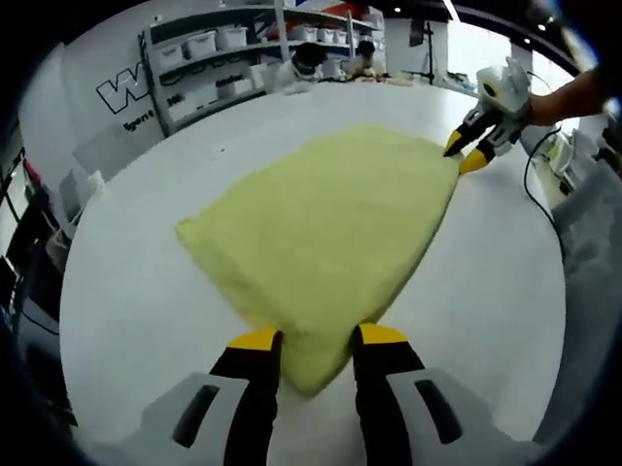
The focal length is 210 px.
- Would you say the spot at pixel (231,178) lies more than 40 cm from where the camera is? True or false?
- False.
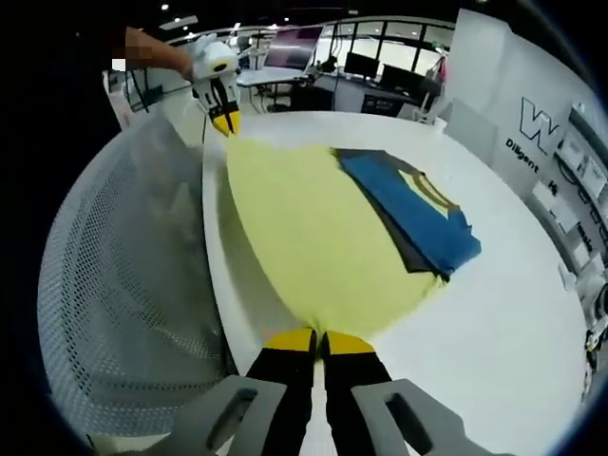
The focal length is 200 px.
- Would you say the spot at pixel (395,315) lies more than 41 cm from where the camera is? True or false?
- False.
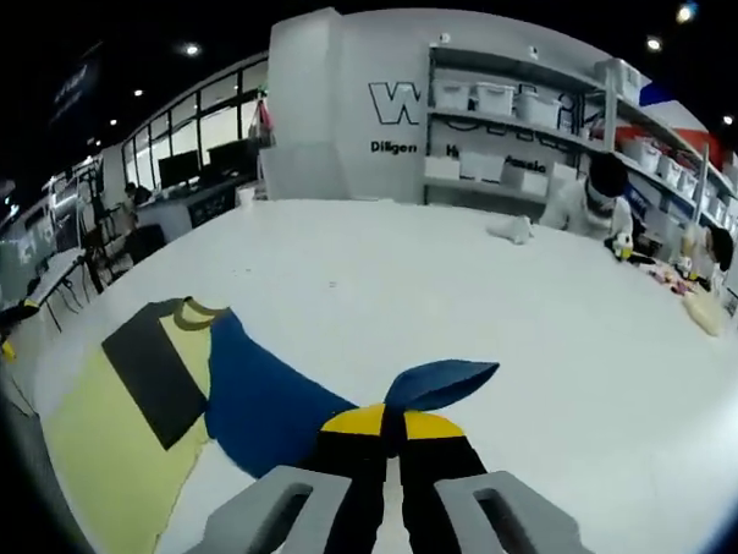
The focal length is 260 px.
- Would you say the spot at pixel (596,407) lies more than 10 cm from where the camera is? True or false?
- True.
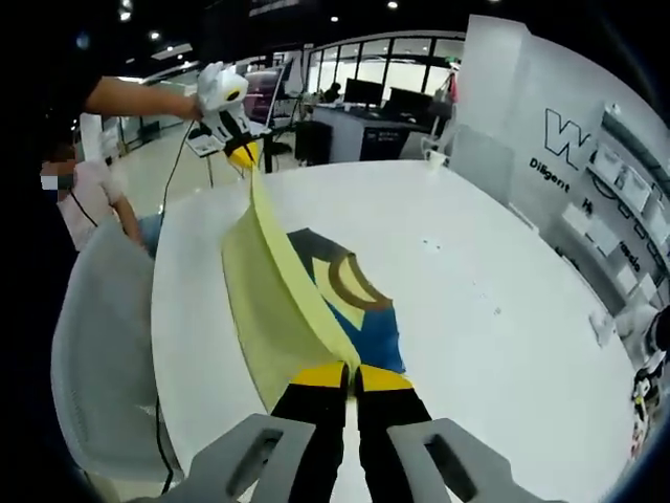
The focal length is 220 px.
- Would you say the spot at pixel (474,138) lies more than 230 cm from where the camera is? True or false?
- False.
